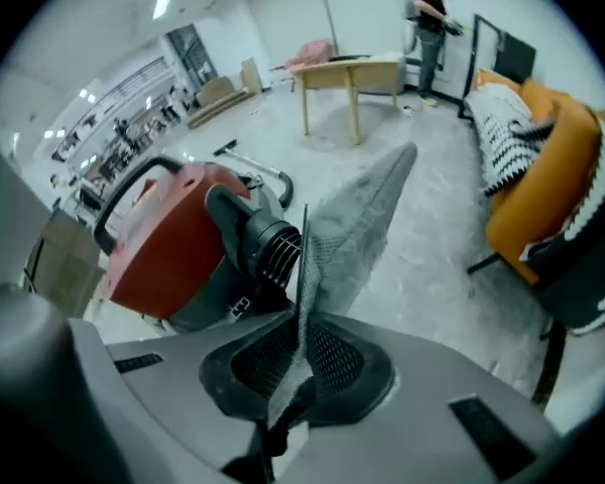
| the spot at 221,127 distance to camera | 182.4 cm |
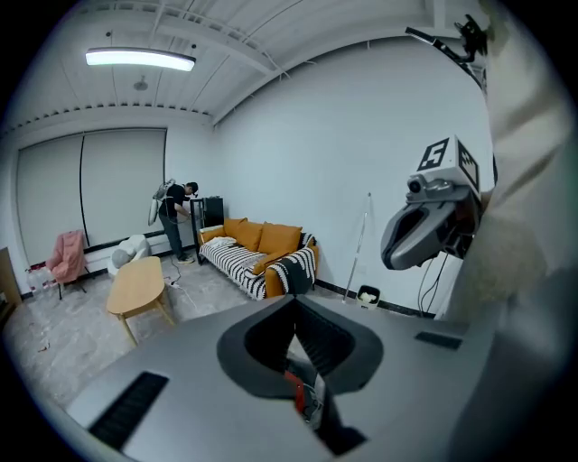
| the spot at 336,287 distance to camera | 143.5 cm |
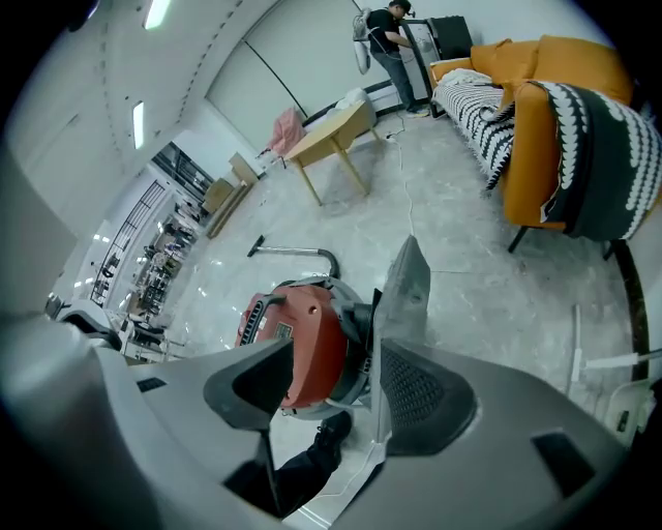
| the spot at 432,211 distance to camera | 67.5 cm |
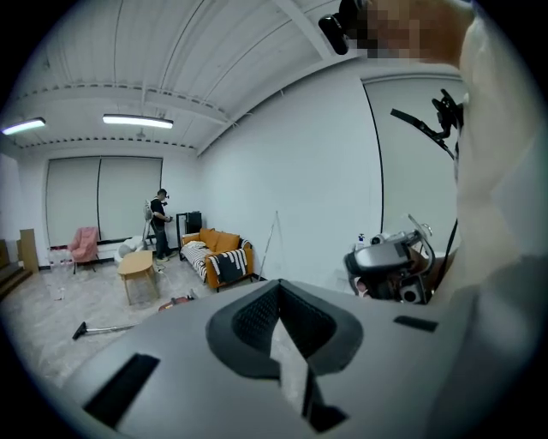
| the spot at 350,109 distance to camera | 92.6 cm |
